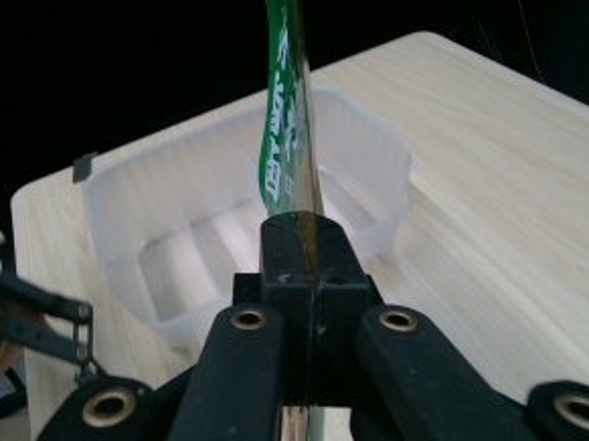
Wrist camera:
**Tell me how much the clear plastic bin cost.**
Can't tell from the photo.

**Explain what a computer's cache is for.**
A cache keeps frequently used data close at hand so the computer can get to it faster.

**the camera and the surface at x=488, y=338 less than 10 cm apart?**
No

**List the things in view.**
Black gripper, green package with white lettering, translucent plastic bin, light wood table, another black jointed device at the left edge.

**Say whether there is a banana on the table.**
No.

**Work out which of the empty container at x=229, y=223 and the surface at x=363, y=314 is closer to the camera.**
The surface at x=363, y=314, it seems.

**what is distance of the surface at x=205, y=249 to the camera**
40 cm, roughly.

